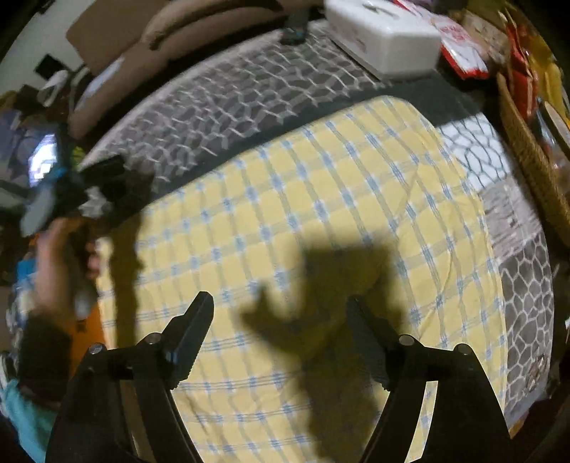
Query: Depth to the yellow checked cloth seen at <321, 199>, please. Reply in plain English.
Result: Relative to the camera, the yellow checked cloth seen at <321, 199> sits at a depth of 21.0 cm.
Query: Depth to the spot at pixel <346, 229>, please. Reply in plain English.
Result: Relative to the camera, the spot at pixel <346, 229> sits at a depth of 19.8 cm.
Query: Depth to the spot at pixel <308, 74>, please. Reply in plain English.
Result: Relative to the camera, the spot at pixel <308, 74> sits at a depth of 25.8 cm.
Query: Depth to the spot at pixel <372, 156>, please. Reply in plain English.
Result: Relative to the camera, the spot at pixel <372, 156> sits at a depth of 20.5 cm.
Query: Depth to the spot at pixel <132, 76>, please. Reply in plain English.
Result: Relative to the camera, the spot at pixel <132, 76> sits at a depth of 54.2 cm.
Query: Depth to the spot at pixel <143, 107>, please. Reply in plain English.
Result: Relative to the camera, the spot at pixel <143, 107> sits at a depth of 34.6 cm.
